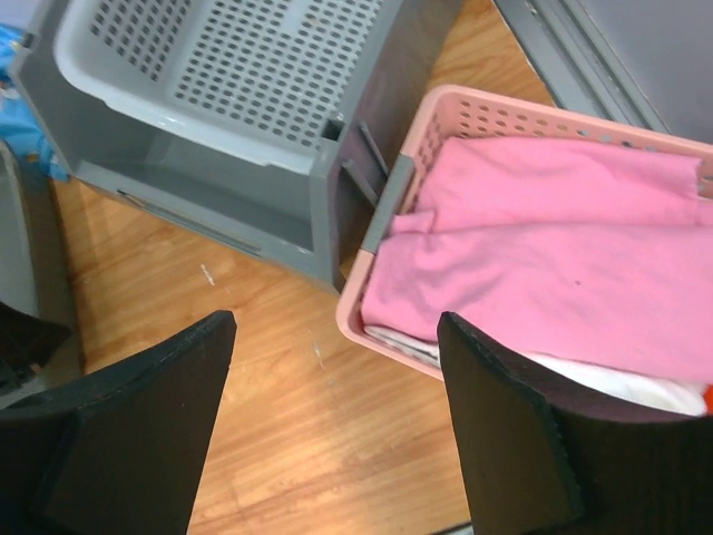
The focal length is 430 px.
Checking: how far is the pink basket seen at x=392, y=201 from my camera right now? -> About 326 millimetres
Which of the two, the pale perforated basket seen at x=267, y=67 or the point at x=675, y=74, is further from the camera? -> The pale perforated basket seen at x=267, y=67
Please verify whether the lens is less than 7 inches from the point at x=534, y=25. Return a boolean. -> False
